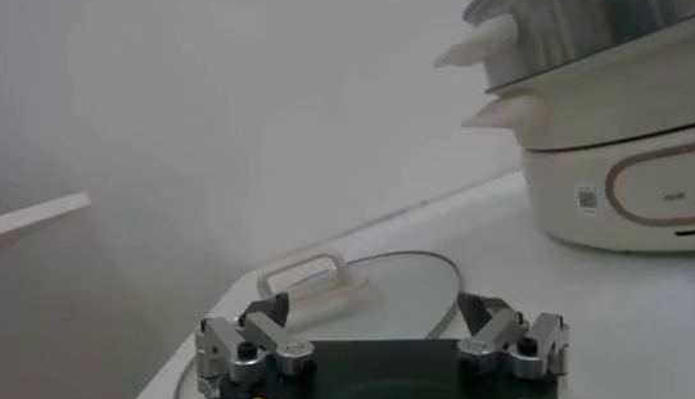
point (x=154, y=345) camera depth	82.1 centimeters.
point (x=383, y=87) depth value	69.9 centimeters.
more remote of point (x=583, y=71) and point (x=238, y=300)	Point (x=238, y=300).
